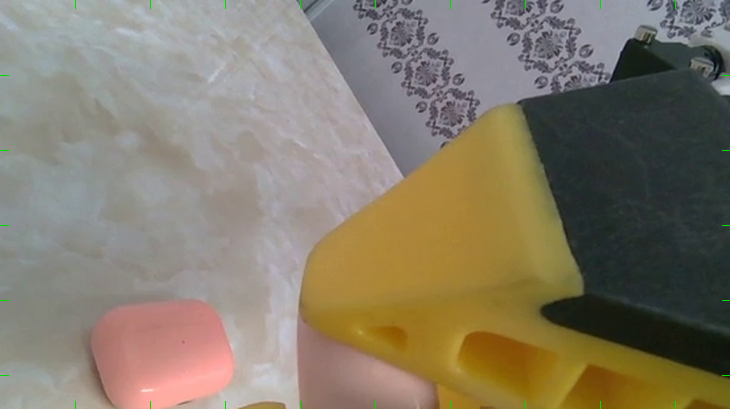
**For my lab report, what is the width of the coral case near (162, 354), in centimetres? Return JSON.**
{"value_cm": 5.6}

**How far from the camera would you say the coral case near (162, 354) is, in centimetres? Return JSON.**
{"value_cm": 21.0}

